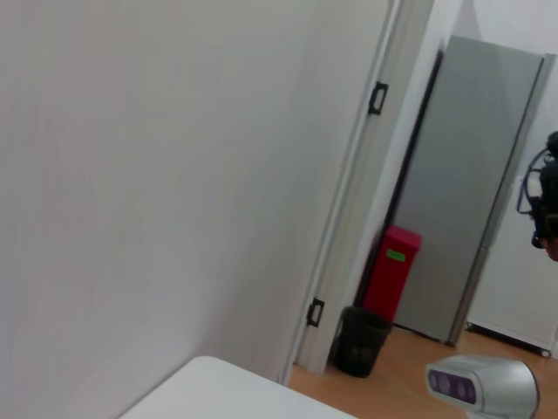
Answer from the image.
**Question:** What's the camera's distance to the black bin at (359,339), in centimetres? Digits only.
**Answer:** 248.8

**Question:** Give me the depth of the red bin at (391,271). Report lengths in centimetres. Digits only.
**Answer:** 283.7

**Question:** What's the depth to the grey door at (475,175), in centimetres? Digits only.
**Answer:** 293.5

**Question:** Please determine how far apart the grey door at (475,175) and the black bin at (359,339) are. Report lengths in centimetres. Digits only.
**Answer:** 115.5

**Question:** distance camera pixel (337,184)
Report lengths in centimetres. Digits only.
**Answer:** 132.2

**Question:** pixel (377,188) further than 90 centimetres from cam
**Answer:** Yes

